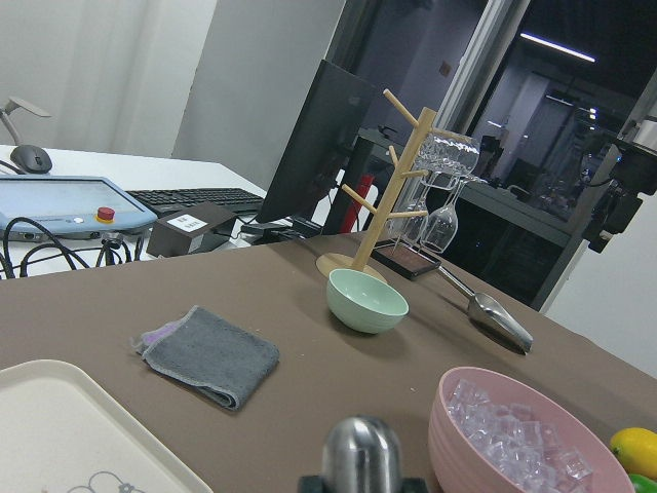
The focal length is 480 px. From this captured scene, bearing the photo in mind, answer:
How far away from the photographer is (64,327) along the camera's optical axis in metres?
0.484

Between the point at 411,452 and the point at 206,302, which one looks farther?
the point at 206,302

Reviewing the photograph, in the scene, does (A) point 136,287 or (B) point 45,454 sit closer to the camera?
(B) point 45,454

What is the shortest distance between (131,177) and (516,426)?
1.107 meters

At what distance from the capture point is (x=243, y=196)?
1.398m

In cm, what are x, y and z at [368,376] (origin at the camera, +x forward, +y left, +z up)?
(62.6, -5.1, -16.7)

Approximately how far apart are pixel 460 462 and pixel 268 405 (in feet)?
0.648

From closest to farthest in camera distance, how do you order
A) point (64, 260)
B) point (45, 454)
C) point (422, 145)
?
point (45, 454), point (64, 260), point (422, 145)

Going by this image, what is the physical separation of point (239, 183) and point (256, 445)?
1258mm

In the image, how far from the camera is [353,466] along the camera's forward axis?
0.470ft

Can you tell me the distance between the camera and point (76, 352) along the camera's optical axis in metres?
0.459

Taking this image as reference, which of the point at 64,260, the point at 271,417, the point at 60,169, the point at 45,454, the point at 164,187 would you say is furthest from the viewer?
the point at 164,187

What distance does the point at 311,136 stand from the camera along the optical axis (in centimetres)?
94.1

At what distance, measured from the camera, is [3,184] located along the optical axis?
88.0 centimetres

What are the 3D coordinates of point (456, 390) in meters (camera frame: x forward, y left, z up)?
(0.527, -0.140, -0.156)

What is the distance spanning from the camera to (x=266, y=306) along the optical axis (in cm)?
68.8

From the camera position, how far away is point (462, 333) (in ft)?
2.904

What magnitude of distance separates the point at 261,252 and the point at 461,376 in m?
0.447

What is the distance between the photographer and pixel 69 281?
557 millimetres

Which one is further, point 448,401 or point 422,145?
point 422,145

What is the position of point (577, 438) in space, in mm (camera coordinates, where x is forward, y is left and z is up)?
(513, -267, -203)

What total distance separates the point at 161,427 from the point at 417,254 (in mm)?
894

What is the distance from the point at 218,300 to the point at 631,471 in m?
0.593
